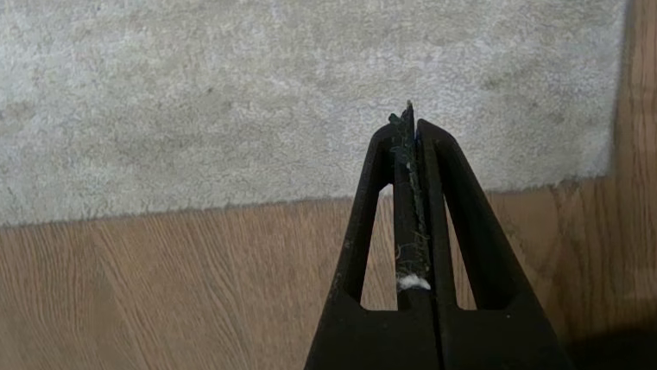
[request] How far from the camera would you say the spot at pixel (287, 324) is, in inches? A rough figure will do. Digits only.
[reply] 23
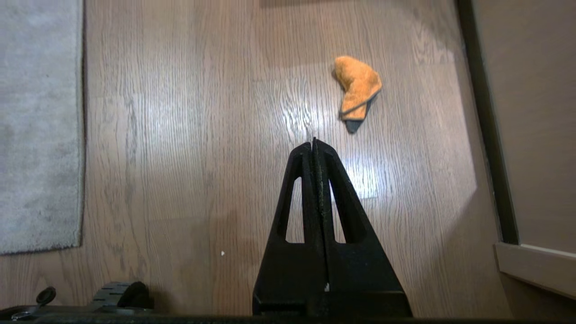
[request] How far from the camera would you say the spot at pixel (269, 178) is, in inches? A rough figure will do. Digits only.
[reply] 25
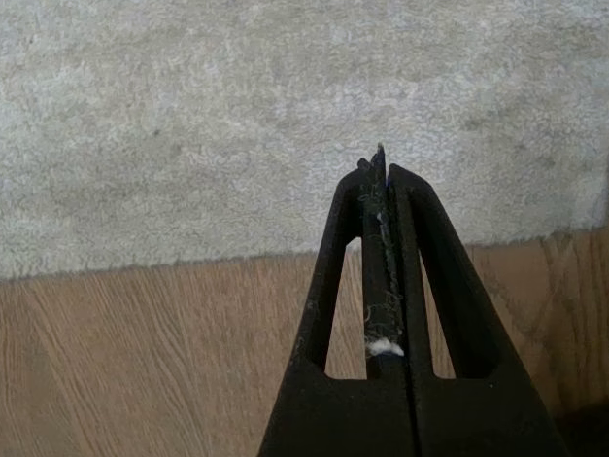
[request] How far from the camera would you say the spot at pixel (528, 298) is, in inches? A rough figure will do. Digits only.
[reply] 21
